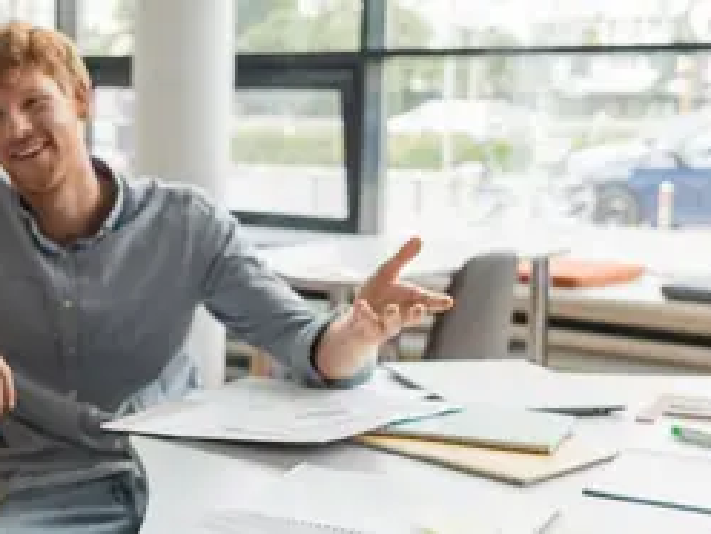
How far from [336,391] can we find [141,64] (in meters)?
2.58

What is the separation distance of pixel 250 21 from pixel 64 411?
3.58 metres

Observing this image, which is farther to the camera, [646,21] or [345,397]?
[646,21]

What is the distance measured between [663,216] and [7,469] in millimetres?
3134

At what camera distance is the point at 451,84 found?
16.4 feet

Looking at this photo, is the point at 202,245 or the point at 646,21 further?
the point at 646,21

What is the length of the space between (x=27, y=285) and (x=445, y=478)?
789 mm

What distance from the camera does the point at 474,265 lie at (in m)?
3.08

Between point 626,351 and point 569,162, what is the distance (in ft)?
2.54

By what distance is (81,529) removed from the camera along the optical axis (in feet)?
5.90

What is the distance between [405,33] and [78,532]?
11.5ft

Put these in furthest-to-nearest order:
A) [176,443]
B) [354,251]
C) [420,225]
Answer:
[420,225] > [354,251] > [176,443]

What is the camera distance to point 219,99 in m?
4.25

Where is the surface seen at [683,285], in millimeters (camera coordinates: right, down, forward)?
(945, 54, 4161)

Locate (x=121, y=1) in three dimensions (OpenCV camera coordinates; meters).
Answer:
(-0.96, -1.10, 5.62)

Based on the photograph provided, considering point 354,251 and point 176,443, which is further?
point 354,251

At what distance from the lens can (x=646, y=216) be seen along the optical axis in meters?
4.69

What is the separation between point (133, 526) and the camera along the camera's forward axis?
6.01ft

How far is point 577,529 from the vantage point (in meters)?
1.29

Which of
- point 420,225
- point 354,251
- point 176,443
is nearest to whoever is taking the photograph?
point 176,443

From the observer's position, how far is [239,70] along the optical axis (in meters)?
5.35

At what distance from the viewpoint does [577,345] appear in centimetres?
444

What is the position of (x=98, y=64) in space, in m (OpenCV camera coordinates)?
(-1.07, -0.85, 5.69)
